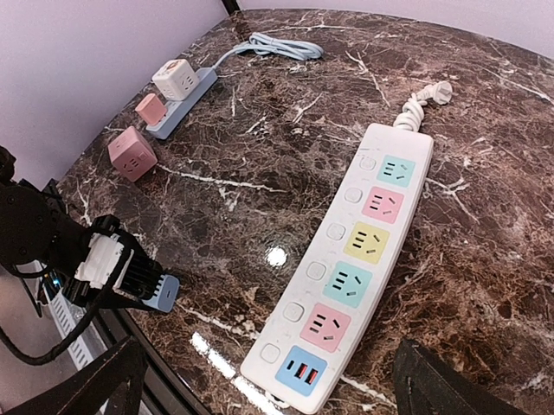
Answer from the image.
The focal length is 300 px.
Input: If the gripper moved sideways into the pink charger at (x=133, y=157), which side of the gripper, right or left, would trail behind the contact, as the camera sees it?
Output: right
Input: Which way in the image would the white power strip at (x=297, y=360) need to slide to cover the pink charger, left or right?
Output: left
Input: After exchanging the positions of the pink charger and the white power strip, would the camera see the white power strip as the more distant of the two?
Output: yes
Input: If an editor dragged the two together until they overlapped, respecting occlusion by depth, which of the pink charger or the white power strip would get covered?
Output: the pink charger
